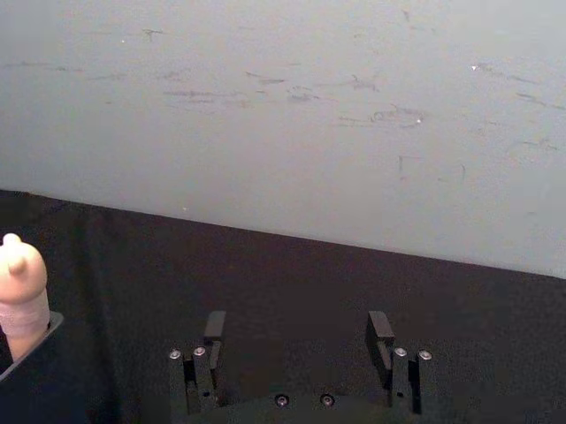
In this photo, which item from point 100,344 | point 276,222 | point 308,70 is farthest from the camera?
point 276,222

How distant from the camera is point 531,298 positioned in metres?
0.34

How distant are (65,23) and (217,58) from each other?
0.17 m

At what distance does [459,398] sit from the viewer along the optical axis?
0.814ft

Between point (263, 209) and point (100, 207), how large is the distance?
0.740 ft

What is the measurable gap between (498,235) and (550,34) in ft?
0.64

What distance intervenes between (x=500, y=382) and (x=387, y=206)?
19.3 cm

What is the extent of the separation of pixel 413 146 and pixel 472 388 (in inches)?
8.67

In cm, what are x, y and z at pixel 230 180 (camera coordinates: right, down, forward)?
(-6.1, -3.8, 41.9)

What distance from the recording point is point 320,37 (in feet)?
1.06

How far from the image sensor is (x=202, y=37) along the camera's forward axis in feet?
1.14

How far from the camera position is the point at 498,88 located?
311 millimetres

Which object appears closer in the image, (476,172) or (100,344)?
(100,344)

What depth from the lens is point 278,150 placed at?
1.269ft

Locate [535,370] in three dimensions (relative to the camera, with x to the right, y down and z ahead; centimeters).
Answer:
(20.0, 12.5, 27.1)

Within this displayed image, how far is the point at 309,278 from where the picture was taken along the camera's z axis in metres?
0.36

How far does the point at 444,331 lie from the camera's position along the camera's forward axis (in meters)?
0.30

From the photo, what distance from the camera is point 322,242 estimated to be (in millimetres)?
416

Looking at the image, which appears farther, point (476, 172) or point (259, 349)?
point (476, 172)

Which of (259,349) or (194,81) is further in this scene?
(194,81)

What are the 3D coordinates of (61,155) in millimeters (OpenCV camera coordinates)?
(-291, -75, 457)

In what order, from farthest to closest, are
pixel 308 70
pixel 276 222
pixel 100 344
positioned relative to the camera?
pixel 276 222, pixel 308 70, pixel 100 344

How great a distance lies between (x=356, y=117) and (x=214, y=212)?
211 millimetres
